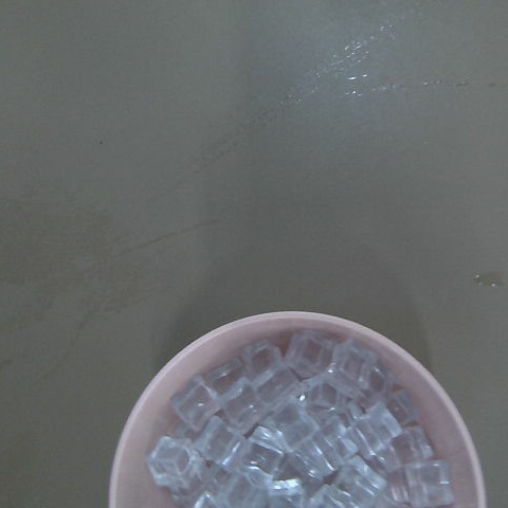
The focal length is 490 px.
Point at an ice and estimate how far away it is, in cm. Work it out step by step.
Pixel: (196, 402)
Endpoints: (180, 418), (208, 390)
Span in pixels = sqrt((208 - 180)^2 + (418 - 390)^2) = 40 px
Real span: about 2.3 cm
Depth = focal length * real span / span in pixels = 490 * 2.3 / 40 = 28.2 cm
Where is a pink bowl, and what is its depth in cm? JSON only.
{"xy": [151, 418], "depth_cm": 28.7}
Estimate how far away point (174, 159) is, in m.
0.389
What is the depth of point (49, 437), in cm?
36.5
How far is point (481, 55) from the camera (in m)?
0.385
